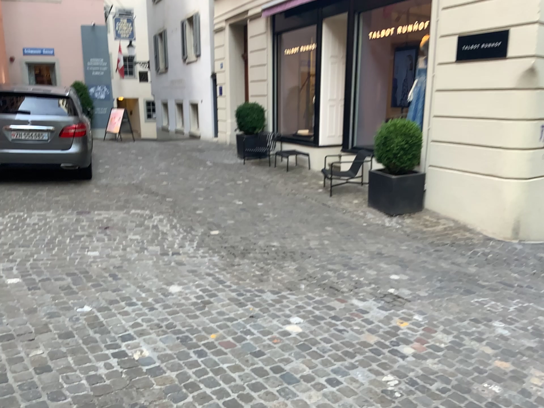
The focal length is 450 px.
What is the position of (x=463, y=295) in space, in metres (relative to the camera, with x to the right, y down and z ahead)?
(1.78, 0.83, 4.12)

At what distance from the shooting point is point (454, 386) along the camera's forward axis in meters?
2.59

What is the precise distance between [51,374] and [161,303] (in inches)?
41.5

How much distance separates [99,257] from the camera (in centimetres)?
422

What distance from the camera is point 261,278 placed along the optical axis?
405 cm

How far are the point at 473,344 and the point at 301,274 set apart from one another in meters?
1.61

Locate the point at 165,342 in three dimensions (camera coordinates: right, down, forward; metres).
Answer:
(-0.63, 0.85, 2.79)

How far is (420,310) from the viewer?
3.67 metres

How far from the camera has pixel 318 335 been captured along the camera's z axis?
3061mm

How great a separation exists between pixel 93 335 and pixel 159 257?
1.63 m

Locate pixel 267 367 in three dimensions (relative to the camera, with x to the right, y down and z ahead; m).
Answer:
(0.00, 0.93, 2.60)

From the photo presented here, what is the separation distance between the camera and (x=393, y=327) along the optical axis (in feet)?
10.9

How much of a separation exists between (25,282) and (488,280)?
433cm

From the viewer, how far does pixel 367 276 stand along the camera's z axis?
14.5ft

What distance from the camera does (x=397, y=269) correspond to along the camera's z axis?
473cm

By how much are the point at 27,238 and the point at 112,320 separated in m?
2.22

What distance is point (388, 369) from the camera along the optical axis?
271cm

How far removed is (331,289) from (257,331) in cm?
113
